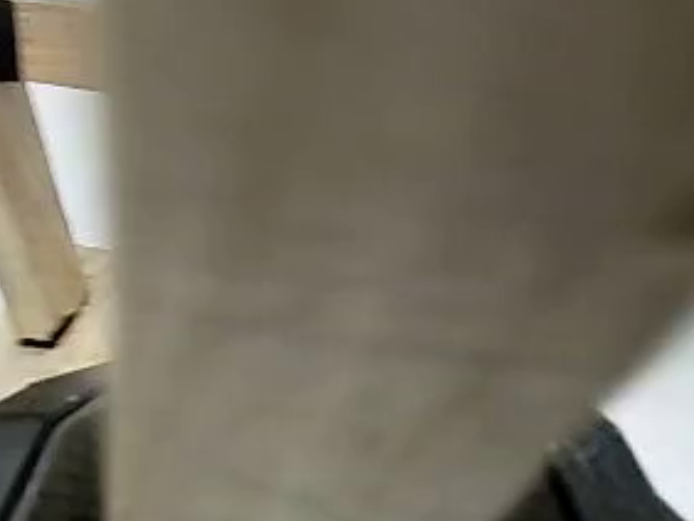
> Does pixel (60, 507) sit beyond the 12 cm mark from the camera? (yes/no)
no
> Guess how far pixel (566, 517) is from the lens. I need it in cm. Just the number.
6.2
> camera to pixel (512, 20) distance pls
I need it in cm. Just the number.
3.2
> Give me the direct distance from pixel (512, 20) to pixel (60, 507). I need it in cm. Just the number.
5.6
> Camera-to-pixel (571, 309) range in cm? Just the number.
4.3
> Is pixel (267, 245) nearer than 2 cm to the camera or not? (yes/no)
no
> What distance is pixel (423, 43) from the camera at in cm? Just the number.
3.3
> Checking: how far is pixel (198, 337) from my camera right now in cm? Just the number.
4.7
